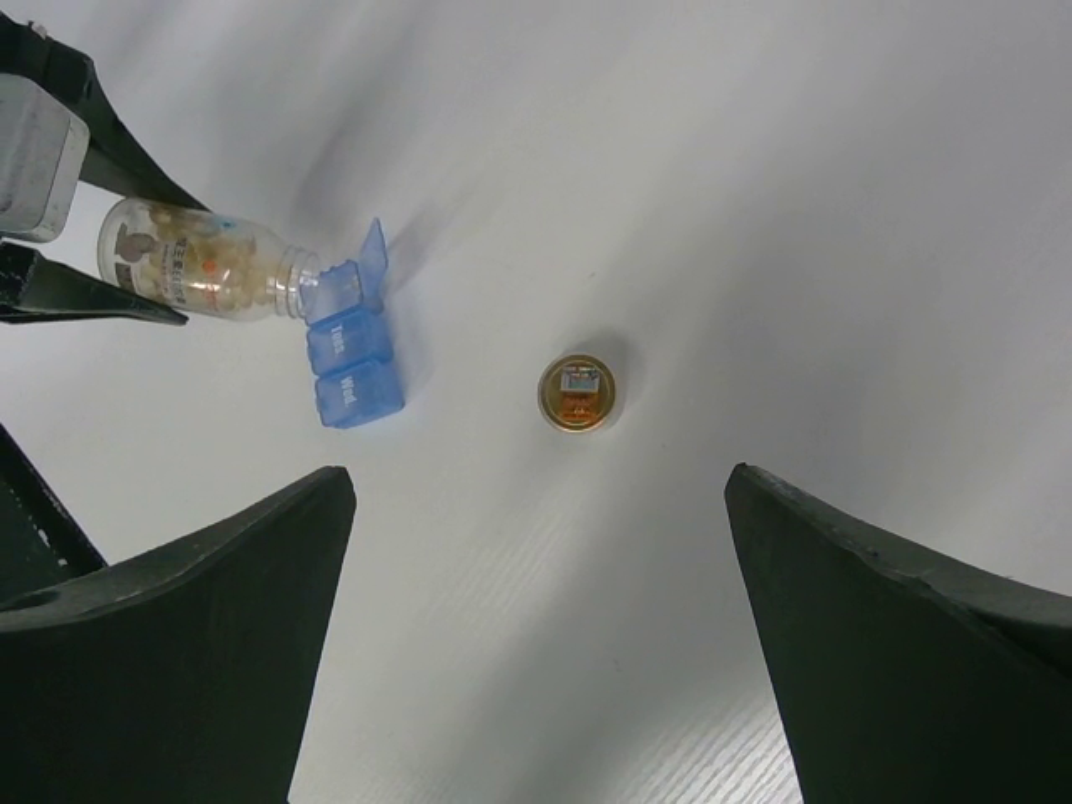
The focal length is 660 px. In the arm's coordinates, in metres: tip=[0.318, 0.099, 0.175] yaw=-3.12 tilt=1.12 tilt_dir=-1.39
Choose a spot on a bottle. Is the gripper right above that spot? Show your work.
Bottle: at (195, 260)
Where the gripper would land: (653, 510)
Gap right in the picture ≈ -0.196 m
Gap up in the picture ≈ 0.115 m
Picture right, in the arm's axes = (cos(yaw), sin(yaw)) = (cos(-3.12), sin(-3.12)) = (-1.000, -0.022)
Picture up, in the arm's axes = (-sin(yaw), cos(yaw)) = (0.022, -1.000)
Move = gap right · picture right + gap up · picture up = -0.196 · (-1.000, -0.022) + 0.115 · (0.022, -1.000) = (0.199, -0.111) m
Target = tip + move = (0.318, 0.099) + (0.199, -0.111) = (0.517, -0.012) m
Distance to move = √(0.199² + (-0.111)²) = 0.228 m
Lined up (within 0.02 m)? 0.228 ≥ 0.02, so no
